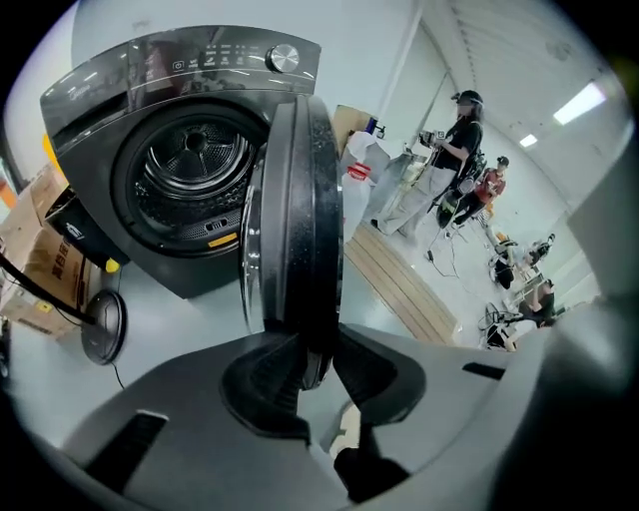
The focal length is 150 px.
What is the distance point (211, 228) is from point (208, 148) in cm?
44.1

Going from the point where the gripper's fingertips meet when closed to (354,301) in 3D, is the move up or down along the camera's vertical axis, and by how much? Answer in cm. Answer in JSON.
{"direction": "down", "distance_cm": 19.7}

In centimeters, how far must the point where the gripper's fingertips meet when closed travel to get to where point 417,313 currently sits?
113.8

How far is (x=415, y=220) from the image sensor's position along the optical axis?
4.949ft

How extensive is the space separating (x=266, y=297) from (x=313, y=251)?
40 millimetres

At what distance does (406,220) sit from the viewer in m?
1.443

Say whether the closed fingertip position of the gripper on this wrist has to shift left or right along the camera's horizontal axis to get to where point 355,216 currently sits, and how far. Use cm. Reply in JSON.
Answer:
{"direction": "right", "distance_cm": 22.1}

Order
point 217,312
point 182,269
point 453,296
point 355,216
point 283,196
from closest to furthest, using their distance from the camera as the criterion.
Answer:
point 283,196
point 182,269
point 217,312
point 355,216
point 453,296

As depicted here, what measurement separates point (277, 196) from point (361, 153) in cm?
149.4

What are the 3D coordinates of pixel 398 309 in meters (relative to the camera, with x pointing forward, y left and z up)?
(0.893, -0.525, -0.363)

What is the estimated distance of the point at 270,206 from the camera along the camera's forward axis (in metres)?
0.075

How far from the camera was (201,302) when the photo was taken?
0.582m

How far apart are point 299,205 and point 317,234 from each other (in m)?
0.018

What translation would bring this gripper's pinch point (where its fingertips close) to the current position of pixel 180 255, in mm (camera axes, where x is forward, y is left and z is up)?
(264, 442, 50)

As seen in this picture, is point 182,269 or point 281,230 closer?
point 281,230

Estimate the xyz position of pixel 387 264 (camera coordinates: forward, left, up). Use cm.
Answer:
(116.6, -56.2, -8.3)

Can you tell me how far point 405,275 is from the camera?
3.846 feet

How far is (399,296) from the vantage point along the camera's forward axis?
968 millimetres

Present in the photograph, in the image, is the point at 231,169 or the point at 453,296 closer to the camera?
the point at 231,169

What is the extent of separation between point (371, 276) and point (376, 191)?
874 millimetres

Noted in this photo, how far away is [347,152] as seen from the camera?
1.301 m

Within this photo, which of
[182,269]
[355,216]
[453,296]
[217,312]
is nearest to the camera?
[182,269]

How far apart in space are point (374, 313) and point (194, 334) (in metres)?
0.876

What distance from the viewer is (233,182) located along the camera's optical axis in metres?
0.704

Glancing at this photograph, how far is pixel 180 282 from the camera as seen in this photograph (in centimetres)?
45.5

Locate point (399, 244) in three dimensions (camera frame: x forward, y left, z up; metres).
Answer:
(1.558, -0.898, 0.121)
